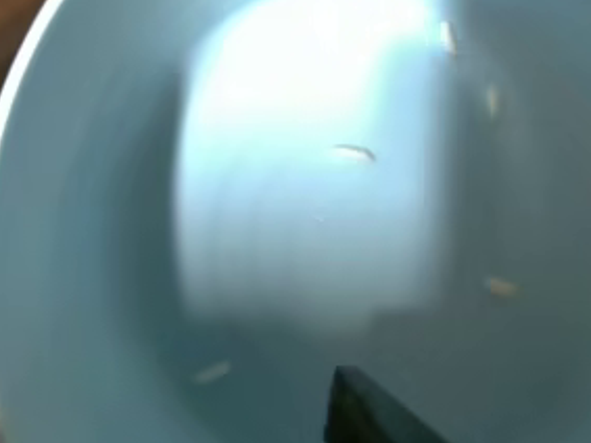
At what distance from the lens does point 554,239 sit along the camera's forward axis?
13.3 cm

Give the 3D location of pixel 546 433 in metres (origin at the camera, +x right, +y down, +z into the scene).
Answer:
(0.042, 0.036, 0.131)

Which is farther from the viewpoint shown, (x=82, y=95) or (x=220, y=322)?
(x=220, y=322)

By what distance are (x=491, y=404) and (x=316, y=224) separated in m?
0.044

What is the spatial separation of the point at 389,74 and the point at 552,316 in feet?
0.169

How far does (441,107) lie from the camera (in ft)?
0.422

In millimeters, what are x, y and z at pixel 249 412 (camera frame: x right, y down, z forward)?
(-8, 31, 114)

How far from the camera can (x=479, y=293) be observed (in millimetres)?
130

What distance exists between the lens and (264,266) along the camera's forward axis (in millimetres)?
121

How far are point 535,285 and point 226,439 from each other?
0.203ft

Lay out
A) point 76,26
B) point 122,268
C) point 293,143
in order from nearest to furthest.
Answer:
point 76,26 < point 122,268 < point 293,143

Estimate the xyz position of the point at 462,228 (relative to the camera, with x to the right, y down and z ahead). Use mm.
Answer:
(29, 1, 130)

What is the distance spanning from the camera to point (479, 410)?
0.427ft

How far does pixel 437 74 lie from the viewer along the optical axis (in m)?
0.128

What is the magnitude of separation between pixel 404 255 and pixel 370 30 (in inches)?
1.60

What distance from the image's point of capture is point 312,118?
0.123 metres

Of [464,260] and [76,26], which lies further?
[464,260]

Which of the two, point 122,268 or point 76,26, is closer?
point 76,26

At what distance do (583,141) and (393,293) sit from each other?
43 mm

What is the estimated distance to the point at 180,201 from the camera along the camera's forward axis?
0.382 feet

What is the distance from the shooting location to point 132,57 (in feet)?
0.321

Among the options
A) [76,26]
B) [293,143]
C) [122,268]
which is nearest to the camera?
[76,26]
